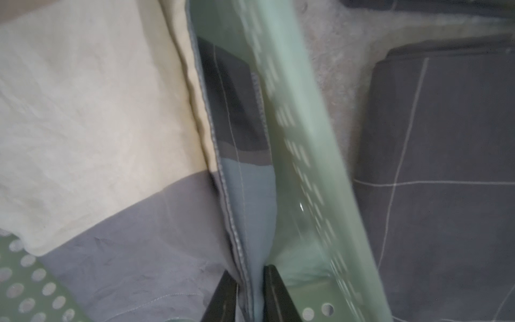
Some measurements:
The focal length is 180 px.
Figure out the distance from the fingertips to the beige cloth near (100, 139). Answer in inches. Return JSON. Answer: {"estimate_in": 3.8}
